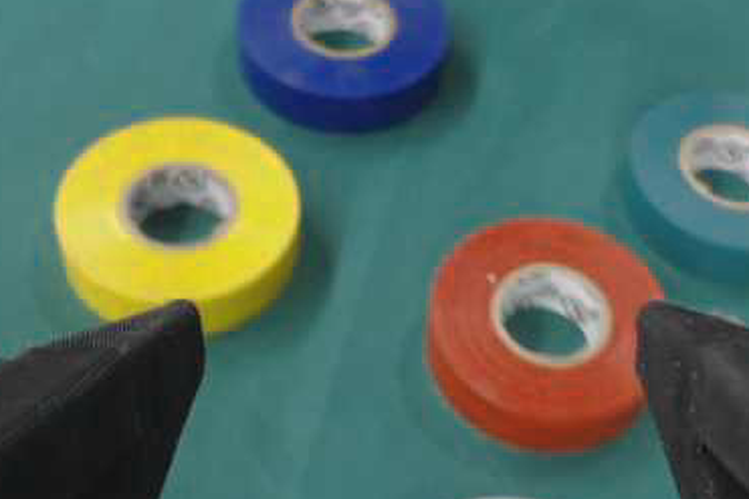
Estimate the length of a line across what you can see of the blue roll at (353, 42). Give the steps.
Actual span ≈ 7.0 cm
Opposite edges: (239, 42), (447, 42)
Span in pixels = 447 − 239 = 208 px
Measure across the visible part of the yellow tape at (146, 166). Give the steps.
Actual span ≈ 7.2 cm
Opposite edges: (54, 205), (297, 238)
Span in pixels = √((297 − 54)² + (238 − 205)²) = 245 px
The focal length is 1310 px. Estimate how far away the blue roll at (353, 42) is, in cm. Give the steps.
Distance = focal length × actual span / span in pixels = 1310 × 7.0 / 208 = 44.1 cm
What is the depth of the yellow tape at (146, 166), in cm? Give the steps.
Distance = focal length × actual span / span in pixels = 1310 × 7.2 / 245 = 38.5 cm
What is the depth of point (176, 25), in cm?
46.2
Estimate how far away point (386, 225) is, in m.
0.419
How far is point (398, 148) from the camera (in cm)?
43.9
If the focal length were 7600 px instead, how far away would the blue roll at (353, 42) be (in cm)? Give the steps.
Distance = focal length × actual span / span in pixels = 7600 × 7.0 / 208 = 255.8 cm
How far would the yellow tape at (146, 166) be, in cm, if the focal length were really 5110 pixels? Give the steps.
Distance = focal length × actual span / span in pixels = 5110 × 7.2 / 245 = 150.2 cm
